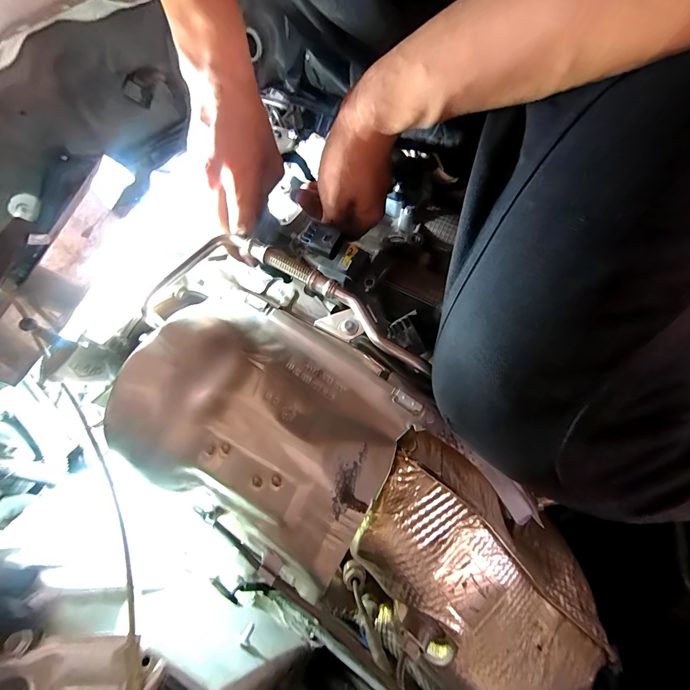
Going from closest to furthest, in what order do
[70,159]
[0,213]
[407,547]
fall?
1. [407,547]
2. [0,213]
3. [70,159]

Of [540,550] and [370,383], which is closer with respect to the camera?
[370,383]

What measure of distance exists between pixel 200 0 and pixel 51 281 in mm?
249

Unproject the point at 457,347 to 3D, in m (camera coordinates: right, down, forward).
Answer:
(0.066, 0.001, 0.195)

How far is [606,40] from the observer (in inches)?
6.67

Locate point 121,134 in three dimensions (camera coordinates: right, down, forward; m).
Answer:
(-0.346, -0.327, 0.512)

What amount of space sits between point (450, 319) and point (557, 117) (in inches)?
5.25

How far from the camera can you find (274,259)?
0.872 feet

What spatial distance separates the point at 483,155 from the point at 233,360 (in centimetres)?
22.6

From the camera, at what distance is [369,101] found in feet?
0.756

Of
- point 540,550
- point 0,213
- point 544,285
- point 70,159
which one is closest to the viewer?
point 544,285

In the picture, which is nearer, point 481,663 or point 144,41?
point 481,663

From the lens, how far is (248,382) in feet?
0.781

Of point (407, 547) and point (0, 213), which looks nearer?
point (407, 547)

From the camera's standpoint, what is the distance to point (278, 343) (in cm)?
26.2

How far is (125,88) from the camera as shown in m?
0.503

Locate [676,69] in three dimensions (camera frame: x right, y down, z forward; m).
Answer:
(0.164, -0.136, 0.163)

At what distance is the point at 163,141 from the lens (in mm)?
557

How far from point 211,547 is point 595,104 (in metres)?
0.629

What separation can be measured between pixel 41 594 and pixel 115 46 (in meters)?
0.665

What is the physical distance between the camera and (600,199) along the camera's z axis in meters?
0.167

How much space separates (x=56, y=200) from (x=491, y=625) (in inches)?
27.37

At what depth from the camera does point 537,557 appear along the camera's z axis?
0.276m
